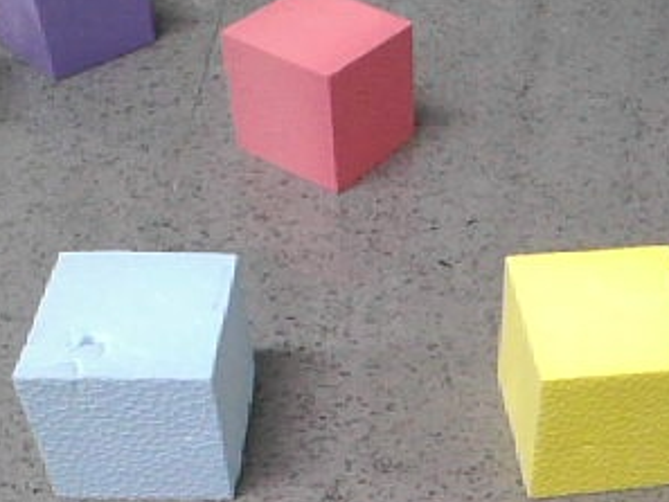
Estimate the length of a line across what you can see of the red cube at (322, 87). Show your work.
Actual size ≈ 8.3 cm
Endpoints: (230, 87), (413, 87)
Apparent size = 413 - 230 = 183 px
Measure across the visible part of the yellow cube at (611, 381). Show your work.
Actual size ≈ 8.2 cm
Endpoints: (600, 251), (620, 486)
Apparent size = √((620 - 600)² + (486 - 251)²) = 236 px
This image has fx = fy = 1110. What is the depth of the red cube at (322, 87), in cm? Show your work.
Distance = focal length × actual size / apparent size = 1110 × 8.3 / 183 = 50.3 cm
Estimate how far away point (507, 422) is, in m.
0.409
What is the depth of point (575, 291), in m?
0.371
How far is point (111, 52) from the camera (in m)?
0.576
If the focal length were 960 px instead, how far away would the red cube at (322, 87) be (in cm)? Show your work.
Distance = focal length × actual size / apparent size = 960 × 8.3 / 183 = 43.5 cm
